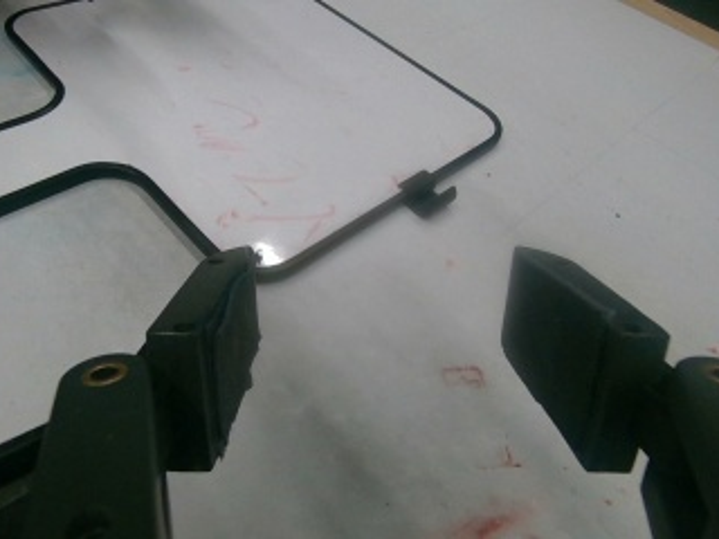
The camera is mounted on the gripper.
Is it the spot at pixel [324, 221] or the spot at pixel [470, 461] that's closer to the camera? spot at pixel [470, 461]
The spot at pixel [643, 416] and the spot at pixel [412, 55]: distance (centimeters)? 25
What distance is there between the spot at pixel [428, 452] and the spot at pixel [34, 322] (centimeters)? 12
